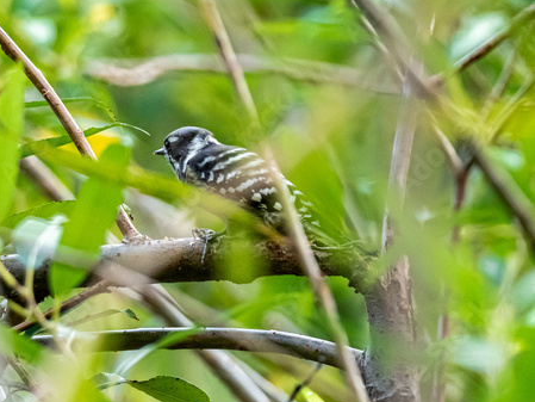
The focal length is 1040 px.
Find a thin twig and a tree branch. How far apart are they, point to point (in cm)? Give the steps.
Thin twig: at (221, 341), depth ≈ 53.0 cm
Tree branch: at (185, 264), depth ≈ 56.5 cm
Difference in the image plane ≈ 4.2 cm
Depth difference = 56.5 − 53.0 = 3.5 cm
Distance = √(difference in the image plane² + depth difference²) = √(4.2² + 3.5²) = 5.5 cm
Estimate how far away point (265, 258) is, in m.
0.556
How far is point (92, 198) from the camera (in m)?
0.422
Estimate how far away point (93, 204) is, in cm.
42.3
